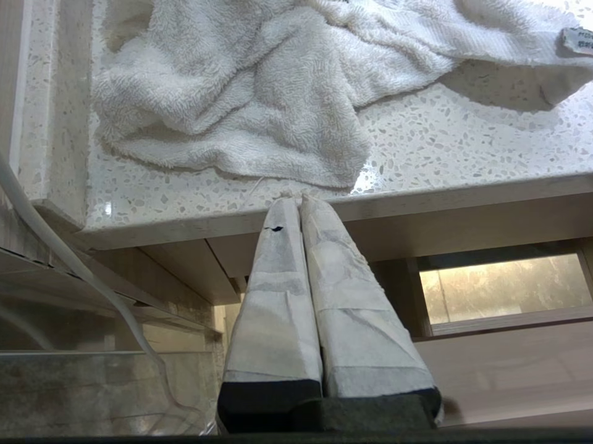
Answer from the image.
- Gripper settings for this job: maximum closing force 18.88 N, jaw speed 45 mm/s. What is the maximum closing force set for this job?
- 18.88 N
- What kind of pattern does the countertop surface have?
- Speckled, with small grey flecks
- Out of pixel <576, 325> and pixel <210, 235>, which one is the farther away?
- pixel <576, 325>
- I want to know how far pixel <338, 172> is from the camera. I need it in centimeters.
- 20.9cm
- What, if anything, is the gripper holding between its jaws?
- The gripper does not appear to be holding anything.
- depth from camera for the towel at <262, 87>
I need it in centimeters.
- 20.9cm
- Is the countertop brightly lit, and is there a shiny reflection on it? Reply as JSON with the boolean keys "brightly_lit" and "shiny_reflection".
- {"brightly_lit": true, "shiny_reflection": true}
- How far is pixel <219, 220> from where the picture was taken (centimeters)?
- 20.9cm
